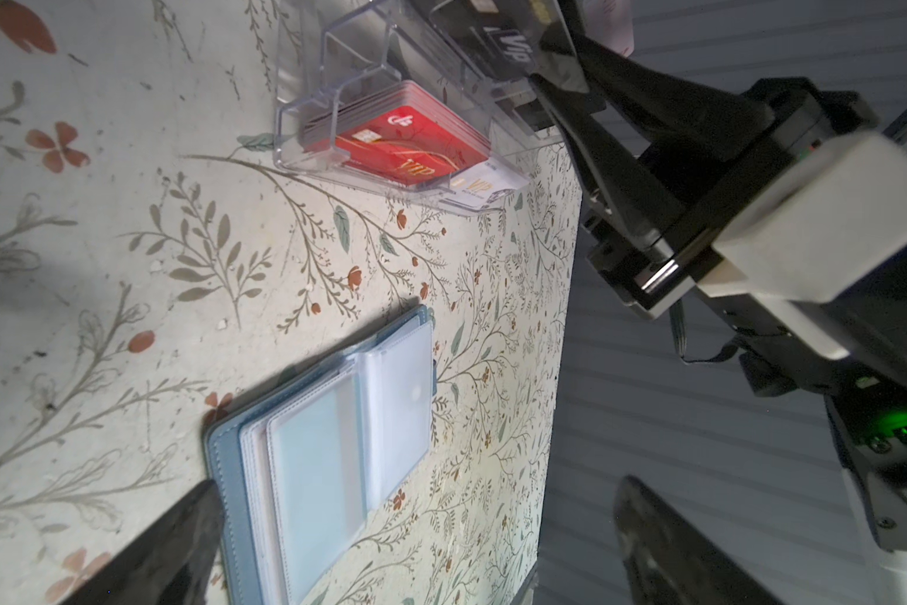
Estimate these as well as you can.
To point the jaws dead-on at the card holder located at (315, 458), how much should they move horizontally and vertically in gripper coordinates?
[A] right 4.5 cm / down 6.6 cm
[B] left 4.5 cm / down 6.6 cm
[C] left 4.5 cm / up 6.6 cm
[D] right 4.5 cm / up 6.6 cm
B
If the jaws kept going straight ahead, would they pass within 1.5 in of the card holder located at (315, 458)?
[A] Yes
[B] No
B
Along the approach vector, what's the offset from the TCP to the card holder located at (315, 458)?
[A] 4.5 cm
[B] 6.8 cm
B
